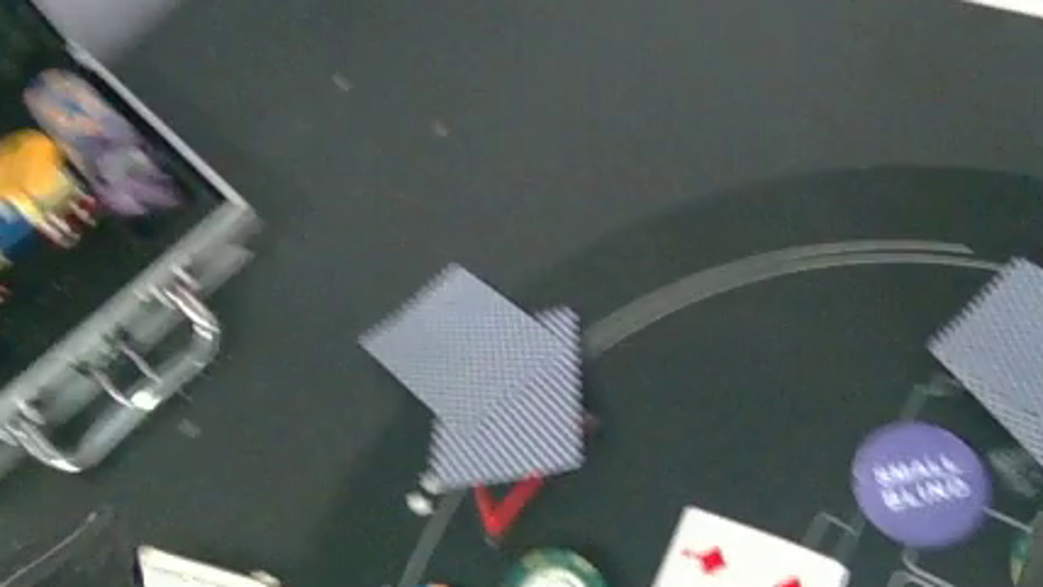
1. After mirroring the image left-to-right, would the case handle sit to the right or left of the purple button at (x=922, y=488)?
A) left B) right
B)
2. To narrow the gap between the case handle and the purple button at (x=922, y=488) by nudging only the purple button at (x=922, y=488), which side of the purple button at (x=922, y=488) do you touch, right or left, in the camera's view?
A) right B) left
A)
